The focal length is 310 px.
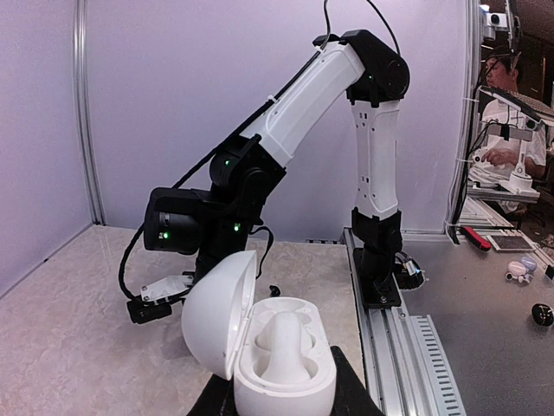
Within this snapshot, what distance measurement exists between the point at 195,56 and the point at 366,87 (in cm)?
46.6

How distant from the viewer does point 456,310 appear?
1.525ft

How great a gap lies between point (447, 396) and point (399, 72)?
0.443 m

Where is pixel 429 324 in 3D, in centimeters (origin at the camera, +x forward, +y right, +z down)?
(44.1, 25.2, 19.2)

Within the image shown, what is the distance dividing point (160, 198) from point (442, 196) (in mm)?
687

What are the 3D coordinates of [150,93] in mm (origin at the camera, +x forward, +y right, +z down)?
(701, -328, -296)

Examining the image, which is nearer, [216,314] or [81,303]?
[216,314]

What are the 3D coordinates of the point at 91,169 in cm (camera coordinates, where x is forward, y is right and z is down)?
(78.8, -55.3, -11.6)

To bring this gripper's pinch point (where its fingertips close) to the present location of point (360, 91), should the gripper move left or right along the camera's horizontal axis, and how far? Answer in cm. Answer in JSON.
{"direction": "right", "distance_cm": 11.6}

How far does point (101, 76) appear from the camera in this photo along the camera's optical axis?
27.29 inches

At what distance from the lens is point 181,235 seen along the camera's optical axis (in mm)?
320

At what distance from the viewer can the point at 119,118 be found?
0.733m

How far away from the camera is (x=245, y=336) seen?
7.6 cm

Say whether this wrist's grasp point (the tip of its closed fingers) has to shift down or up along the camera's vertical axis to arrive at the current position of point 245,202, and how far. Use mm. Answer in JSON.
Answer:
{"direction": "up", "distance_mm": 57}

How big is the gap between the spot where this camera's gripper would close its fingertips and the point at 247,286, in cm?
2.8

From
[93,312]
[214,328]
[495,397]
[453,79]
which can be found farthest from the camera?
[453,79]

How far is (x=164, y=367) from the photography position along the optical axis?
0.368 metres

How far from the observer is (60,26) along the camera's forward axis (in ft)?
1.859

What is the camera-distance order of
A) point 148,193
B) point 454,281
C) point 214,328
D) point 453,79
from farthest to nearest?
point 148,193, point 453,79, point 454,281, point 214,328

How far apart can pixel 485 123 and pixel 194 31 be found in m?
0.742

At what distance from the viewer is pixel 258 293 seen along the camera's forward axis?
53.8 cm

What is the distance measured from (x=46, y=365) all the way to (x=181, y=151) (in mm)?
582

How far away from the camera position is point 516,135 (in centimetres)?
62.1

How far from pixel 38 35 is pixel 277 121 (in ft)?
2.278

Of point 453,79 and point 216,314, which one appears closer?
point 216,314

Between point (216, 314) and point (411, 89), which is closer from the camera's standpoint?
point (216, 314)

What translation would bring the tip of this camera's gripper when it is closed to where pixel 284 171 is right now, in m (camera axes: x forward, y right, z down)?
(0.253, 0.006, -0.093)
